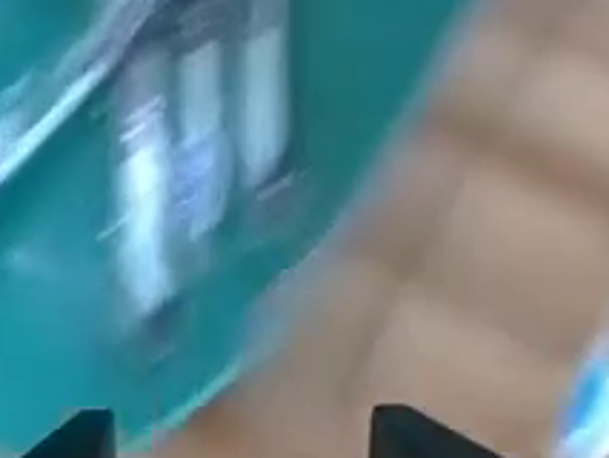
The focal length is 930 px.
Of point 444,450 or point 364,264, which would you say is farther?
point 364,264

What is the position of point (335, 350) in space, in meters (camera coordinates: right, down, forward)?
(0.009, 0.038, 0.290)

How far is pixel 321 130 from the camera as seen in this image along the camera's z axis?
29.9cm

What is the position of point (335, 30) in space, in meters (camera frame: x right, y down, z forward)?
(0.009, -0.064, 0.307)

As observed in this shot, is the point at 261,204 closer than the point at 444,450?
No

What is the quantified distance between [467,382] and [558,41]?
10.9 centimetres

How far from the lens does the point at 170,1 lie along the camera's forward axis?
31.3cm

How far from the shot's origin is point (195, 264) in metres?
0.292

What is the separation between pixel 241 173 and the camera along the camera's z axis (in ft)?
0.968

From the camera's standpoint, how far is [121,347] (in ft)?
0.964

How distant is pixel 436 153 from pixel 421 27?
4.0cm

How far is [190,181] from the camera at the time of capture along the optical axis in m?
0.296

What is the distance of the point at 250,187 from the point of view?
0.294 metres

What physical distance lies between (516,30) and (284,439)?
147 millimetres

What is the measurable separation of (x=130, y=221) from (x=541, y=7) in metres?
0.146

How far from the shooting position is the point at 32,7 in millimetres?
325

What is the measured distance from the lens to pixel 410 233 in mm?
295

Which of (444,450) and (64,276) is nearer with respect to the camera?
(444,450)

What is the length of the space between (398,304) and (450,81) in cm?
7.3

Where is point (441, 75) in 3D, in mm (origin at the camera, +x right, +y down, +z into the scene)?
(42, -48, 305)

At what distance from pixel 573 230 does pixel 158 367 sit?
132 millimetres
